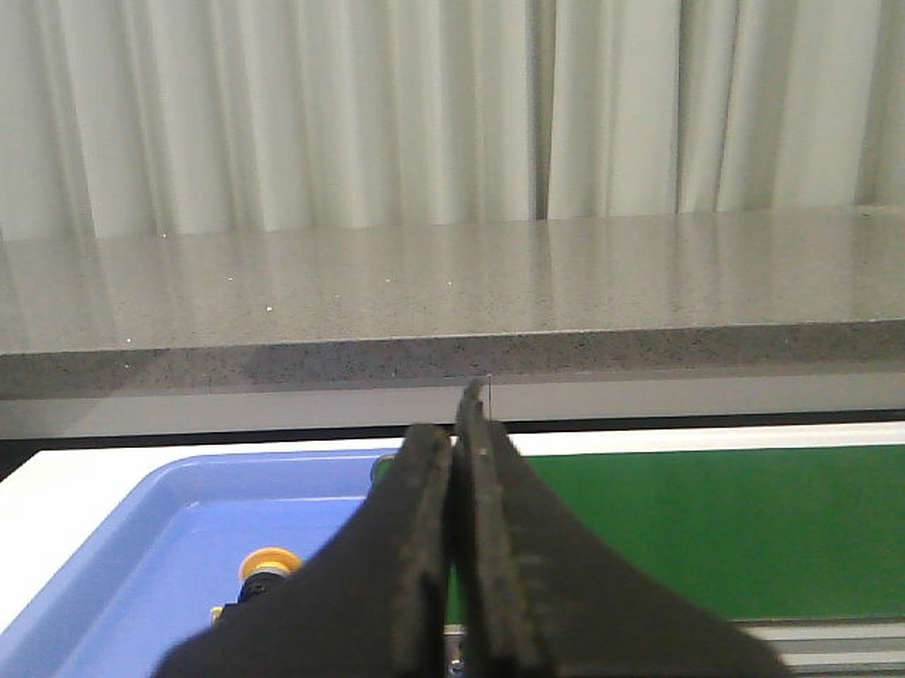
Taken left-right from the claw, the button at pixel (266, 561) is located 10.6cm to the left.
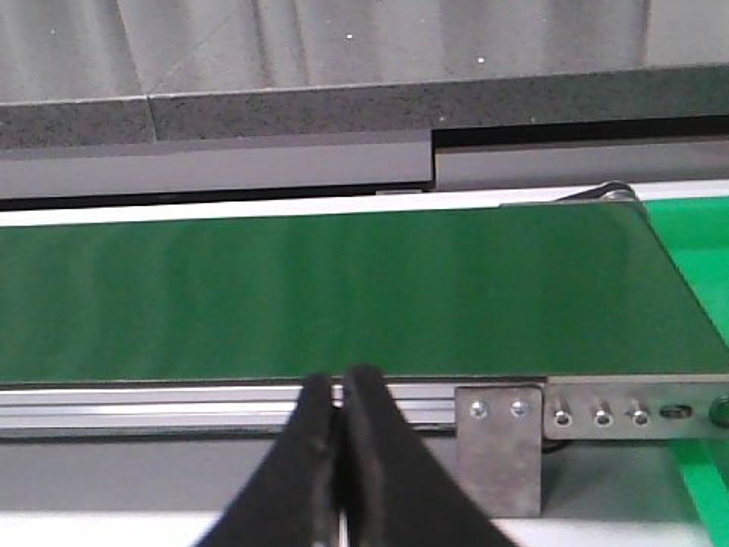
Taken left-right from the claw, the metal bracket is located 6.1cm to the right.
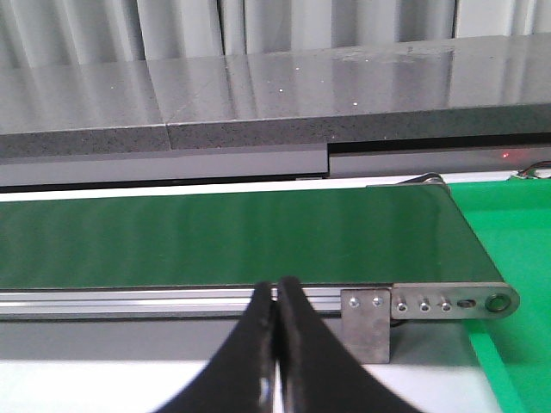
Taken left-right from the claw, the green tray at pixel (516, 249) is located 21.3cm to the right.
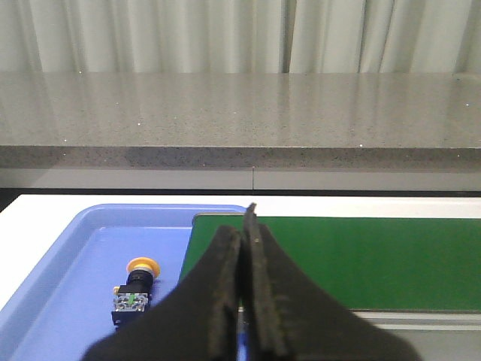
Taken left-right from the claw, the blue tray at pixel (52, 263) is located 22.5cm to the left.
